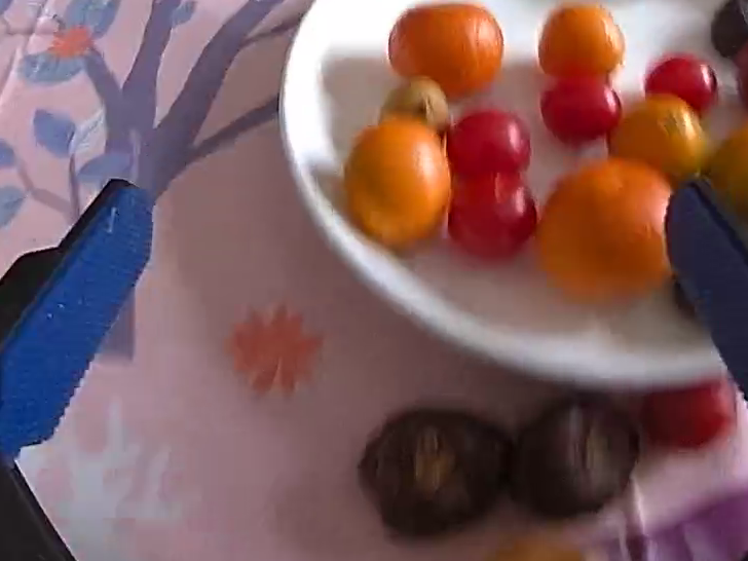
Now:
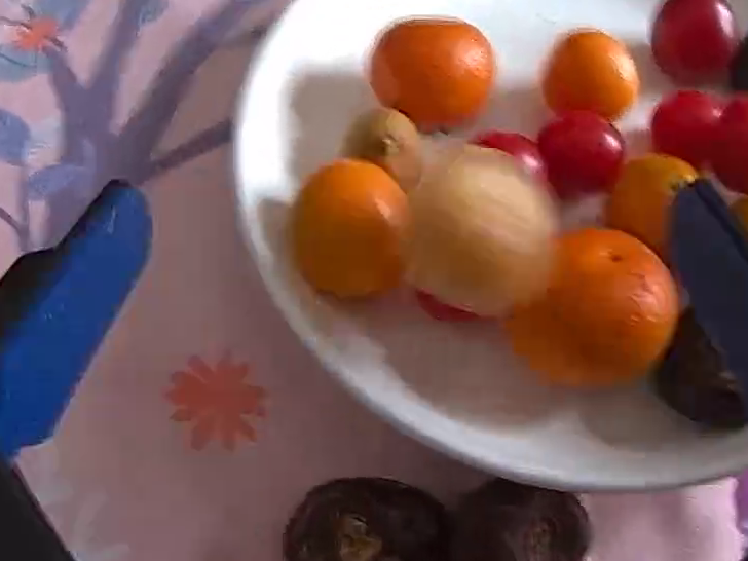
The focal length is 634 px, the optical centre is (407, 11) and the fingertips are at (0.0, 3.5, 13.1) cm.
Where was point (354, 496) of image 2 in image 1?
[424, 423]
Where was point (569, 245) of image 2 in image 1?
[583, 181]
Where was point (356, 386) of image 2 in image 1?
[420, 310]
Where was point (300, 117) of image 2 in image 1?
[334, 96]
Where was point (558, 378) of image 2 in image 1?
[590, 290]
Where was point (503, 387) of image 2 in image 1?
[544, 312]
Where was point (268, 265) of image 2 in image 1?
[326, 219]
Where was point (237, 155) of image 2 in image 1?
[285, 128]
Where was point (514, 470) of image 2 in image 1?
[568, 370]
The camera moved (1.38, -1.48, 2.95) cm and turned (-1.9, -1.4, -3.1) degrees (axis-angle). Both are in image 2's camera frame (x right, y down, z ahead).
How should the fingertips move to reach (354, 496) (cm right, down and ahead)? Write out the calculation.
Match in image 1: (424, 423)
Lens distortion: too large to triangulate
Depth ≈ 12.6 cm
Right of the camera ≈ -1.3 cm
Down from the camera ≈ 12.3 cm
From the fingertips = (right, down, depth) − fingertips = (-1.3, 12.3, 12.6) − (0.0, 3.5, 13.1) = (-1.3, 8.8, -0.5) cm
Between the fingers? no
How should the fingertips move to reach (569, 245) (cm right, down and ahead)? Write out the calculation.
Match in image 1: (583, 181)
Lens distortion: too large to triangulate
Depth ≈ 15.6 cm
Right of the camera ≈ 4.3 cm
Down from the camera ≈ 6.2 cm
From the fingertips = (right, down, depth) − fingertips = (4.3, 6.2, 15.6) − (0.0, 3.5, 13.1) = (4.3, 2.7, 2.5) cm
Between the fingers? no
